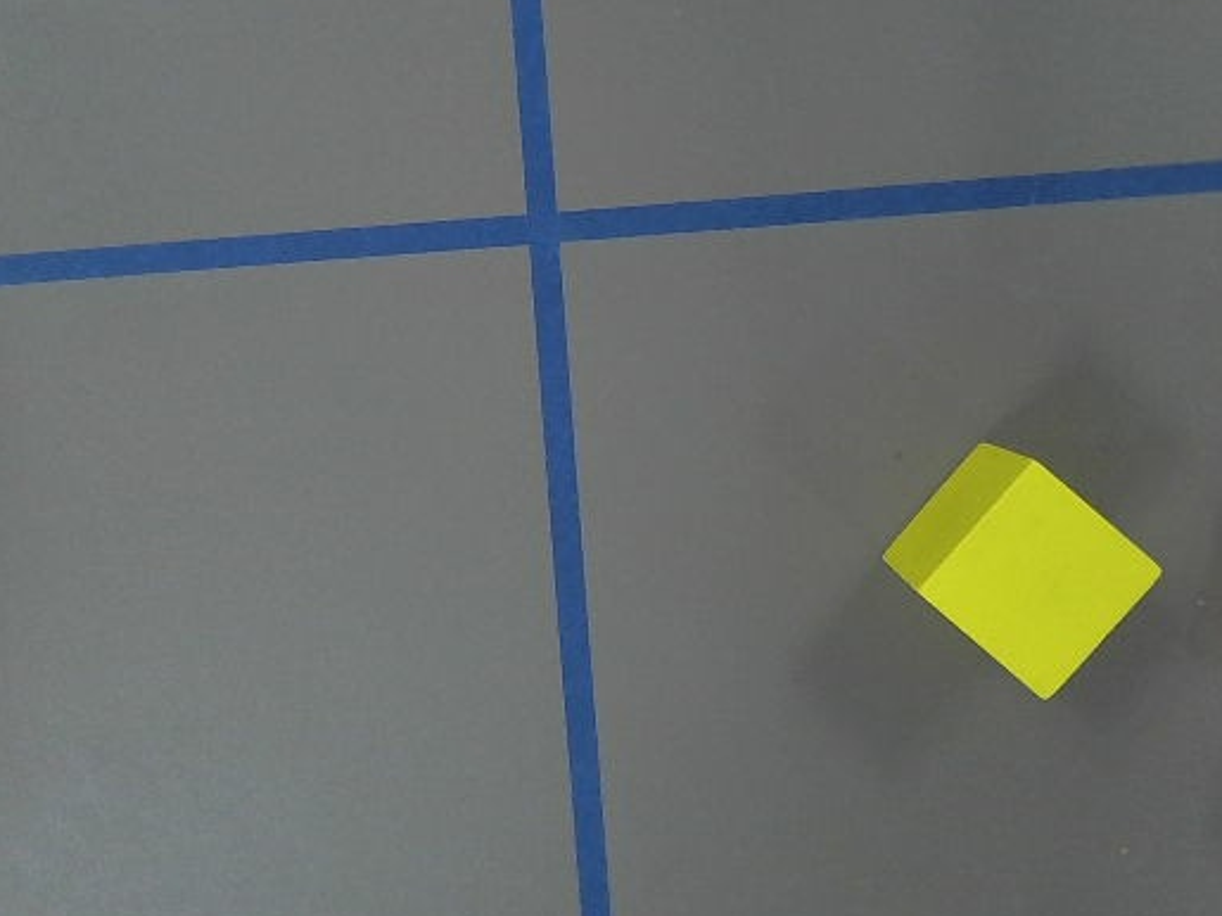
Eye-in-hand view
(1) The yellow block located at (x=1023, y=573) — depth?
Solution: 31.5 centimeters
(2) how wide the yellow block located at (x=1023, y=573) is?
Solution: 6.5 centimeters
